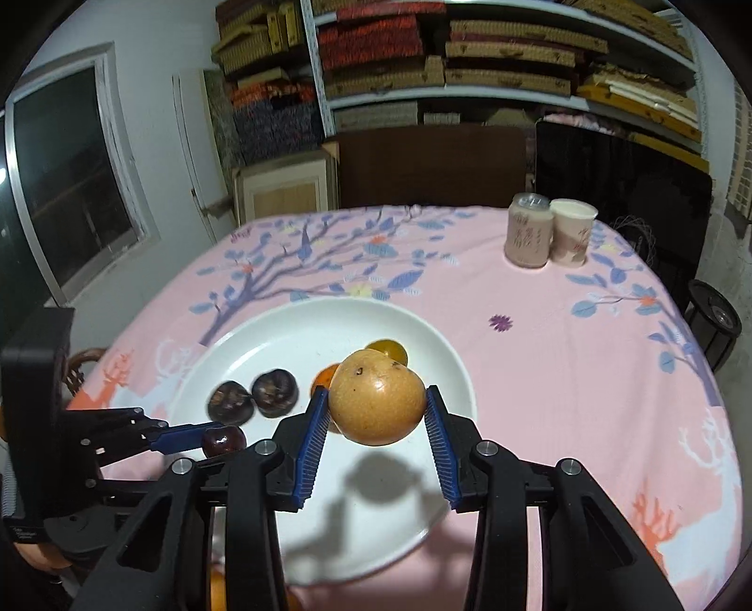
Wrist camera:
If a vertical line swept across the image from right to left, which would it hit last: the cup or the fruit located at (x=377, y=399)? The fruit.
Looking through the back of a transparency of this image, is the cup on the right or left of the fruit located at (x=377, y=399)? Left.
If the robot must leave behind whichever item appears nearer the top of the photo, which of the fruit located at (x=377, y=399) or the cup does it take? The fruit.
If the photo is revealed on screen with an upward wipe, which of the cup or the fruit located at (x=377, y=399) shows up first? The fruit.
